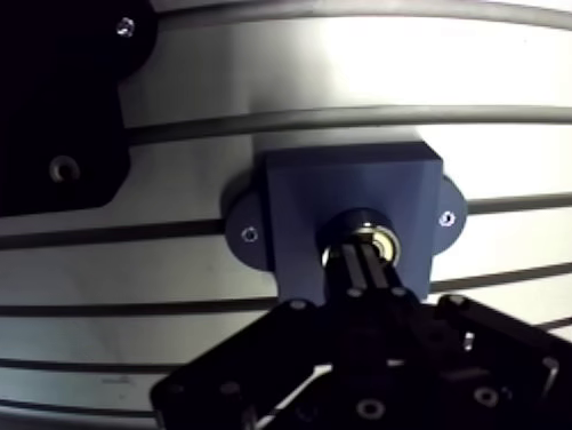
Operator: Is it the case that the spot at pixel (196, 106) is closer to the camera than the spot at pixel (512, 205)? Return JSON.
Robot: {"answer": true}
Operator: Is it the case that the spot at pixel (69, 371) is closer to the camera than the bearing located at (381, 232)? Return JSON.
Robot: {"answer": false}
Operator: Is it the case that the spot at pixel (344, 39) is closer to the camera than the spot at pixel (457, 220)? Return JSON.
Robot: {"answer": true}
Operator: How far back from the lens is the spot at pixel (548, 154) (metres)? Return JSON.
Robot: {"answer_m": 0.202}
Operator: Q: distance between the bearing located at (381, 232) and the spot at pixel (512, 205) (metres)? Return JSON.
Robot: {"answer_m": 0.094}
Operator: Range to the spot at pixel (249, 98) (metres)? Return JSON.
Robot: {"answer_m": 0.185}
